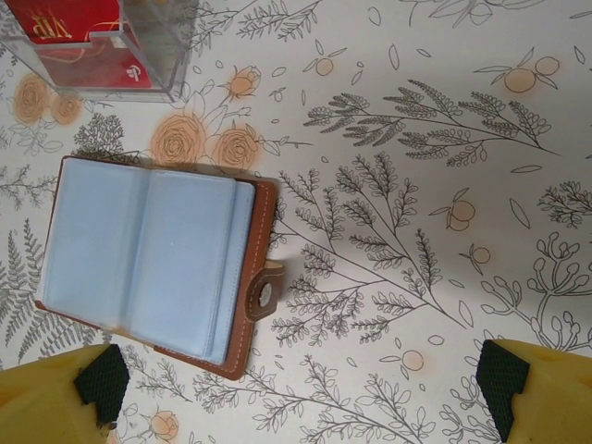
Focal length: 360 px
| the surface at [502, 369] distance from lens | 84 millimeters |
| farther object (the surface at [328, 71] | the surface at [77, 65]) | the surface at [77, 65] |
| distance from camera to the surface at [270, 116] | 195 millimeters |
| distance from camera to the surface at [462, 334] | 153 millimeters |
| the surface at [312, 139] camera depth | 185 millimeters |
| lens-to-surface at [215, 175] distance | 205 millimeters |
